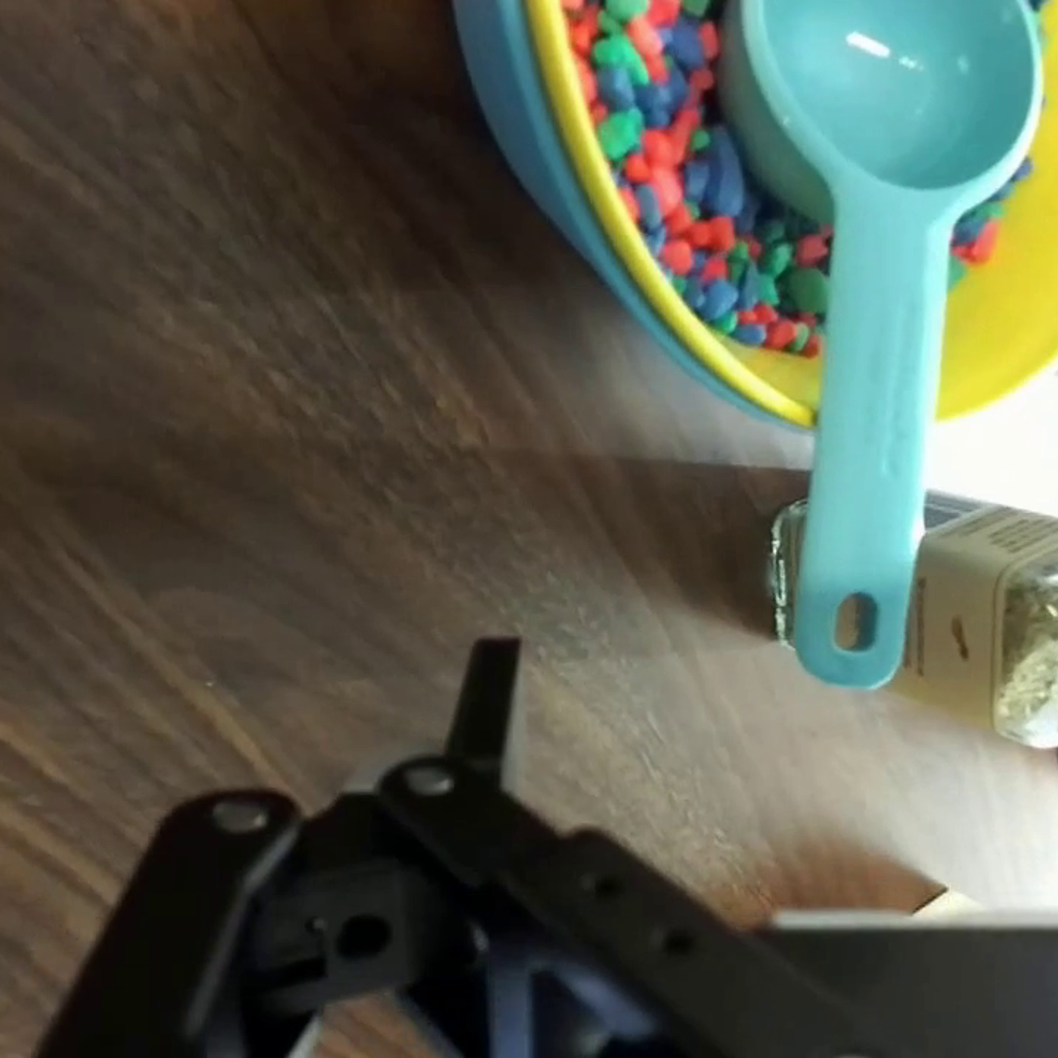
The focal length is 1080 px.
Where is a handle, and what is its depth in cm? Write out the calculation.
Pixel: (892, 237)
Edge pixels: (847, 684), (898, 192)
Apparent size = √((898 - 847)² + (684 - 192)²) = 495 px
True size ≈ 8.6 cm
Depth = focal length × true size / apparent size = 1080 × 8.6 / 495 = 18.8 cm
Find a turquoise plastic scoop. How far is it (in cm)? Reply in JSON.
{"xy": [879, 90], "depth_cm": 20.3}
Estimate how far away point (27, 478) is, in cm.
18.1
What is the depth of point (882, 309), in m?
0.181
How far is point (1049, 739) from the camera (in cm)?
25.0
